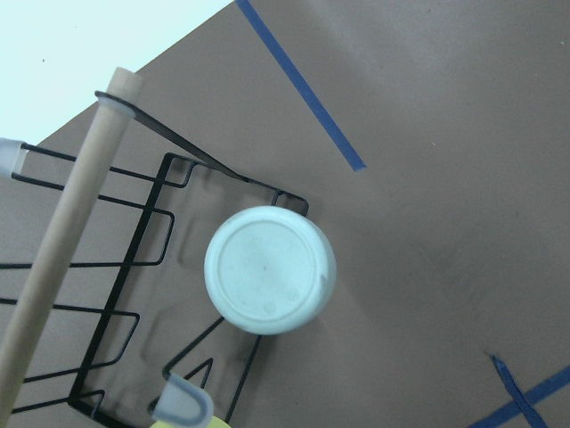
[request] The spot at (180, 50) nearer to the lens than the spot at (531, 255)? Format: JSON
[reply] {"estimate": false}
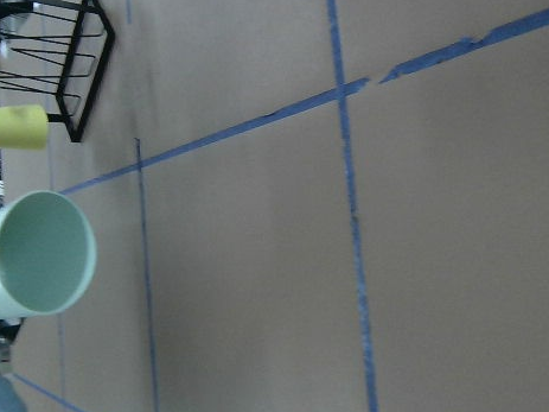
[request] The spot at (490, 190) nearer to the lens than the spot at (364, 254)? Format: JSON
[reply] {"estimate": true}
